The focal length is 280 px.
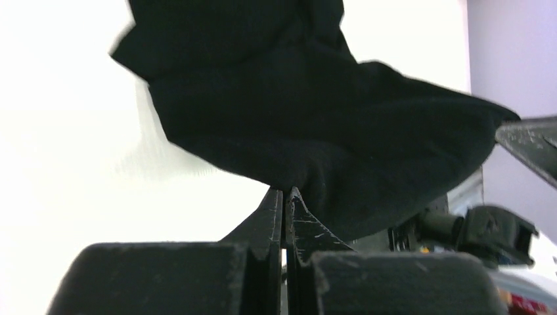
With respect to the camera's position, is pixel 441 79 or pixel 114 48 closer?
pixel 114 48

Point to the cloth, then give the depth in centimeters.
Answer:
(315,111), 27.4 centimeters

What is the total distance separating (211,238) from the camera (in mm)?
272

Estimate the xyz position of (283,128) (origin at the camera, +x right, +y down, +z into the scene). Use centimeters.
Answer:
(0.0, -2.6, 26.2)

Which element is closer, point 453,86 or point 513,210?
point 453,86

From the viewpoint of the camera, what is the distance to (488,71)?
0.64 metres

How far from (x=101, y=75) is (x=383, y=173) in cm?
22.6

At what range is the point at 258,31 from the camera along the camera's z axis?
0.28 meters

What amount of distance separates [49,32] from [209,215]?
18.5 centimetres

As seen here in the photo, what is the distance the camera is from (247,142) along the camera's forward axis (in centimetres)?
22.9

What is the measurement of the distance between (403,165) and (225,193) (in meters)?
0.16

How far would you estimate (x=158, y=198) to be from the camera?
241 mm

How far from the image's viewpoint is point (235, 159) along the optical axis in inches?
8.34

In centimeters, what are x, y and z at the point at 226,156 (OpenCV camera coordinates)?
(-4.3, -0.1, 21.6)

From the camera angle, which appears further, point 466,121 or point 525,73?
point 525,73

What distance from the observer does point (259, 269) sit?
42 millimetres

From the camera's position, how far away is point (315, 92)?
28.5 centimetres
